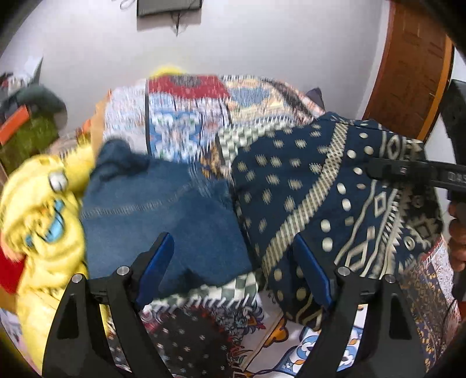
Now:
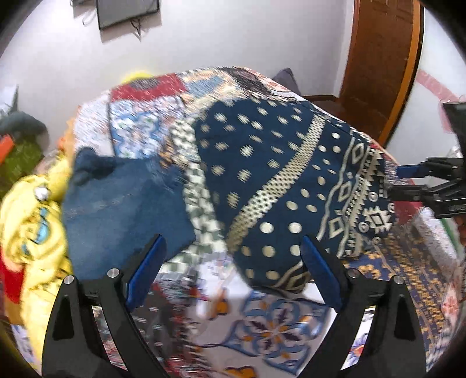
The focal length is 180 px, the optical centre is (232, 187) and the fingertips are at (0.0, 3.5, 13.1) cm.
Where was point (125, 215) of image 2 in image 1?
[162, 226]
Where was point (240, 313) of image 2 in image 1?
[296, 340]
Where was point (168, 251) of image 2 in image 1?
[221, 275]
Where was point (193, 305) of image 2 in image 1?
[250, 334]
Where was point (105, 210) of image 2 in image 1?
[136, 216]
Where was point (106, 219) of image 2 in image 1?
[137, 226]
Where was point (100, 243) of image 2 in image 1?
[128, 253]
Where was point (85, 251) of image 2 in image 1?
[108, 260]
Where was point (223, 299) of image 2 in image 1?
[280, 327]
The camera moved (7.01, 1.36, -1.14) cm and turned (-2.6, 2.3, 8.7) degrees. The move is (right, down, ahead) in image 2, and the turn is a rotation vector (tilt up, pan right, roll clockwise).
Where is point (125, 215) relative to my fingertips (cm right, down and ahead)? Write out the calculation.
In image 1: (162, 226)
Lens distortion: too large to triangulate
Estimated depth ≈ 23.8 cm
Right of the camera ≈ -16.4 cm
Down from the camera ≈ 4.3 cm
From the fingertips = (right, down, depth) − fingertips = (-16.4, 4.3, 23.8) − (0.0, 3.5, 13.1) = (-16.4, 0.8, 10.7) cm
Between the fingers? no
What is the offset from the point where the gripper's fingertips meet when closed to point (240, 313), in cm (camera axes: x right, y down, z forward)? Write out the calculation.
In image 1: (296, 340)
Lens distortion: too large to triangulate
Estimated depth ≈ 13.8 cm
Right of the camera ≈ 0.7 cm
Down from the camera ≈ 11.9 cm
From the fingertips = (right, down, depth) − fingertips = (0.7, 11.9, 13.8) − (0.0, 3.5, 13.1) = (0.7, 8.4, 0.7) cm
Between the fingers? no
